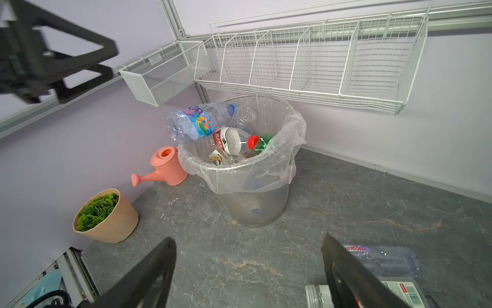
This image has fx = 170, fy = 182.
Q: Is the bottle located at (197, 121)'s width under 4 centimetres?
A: no
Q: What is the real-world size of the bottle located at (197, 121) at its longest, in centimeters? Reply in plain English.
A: It comes to about 17.3 centimetres.
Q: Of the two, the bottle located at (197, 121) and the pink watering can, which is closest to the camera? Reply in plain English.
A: The bottle, it seems.
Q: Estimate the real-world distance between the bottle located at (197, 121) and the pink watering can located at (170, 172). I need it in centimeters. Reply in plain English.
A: My estimate is 35.1 centimetres.
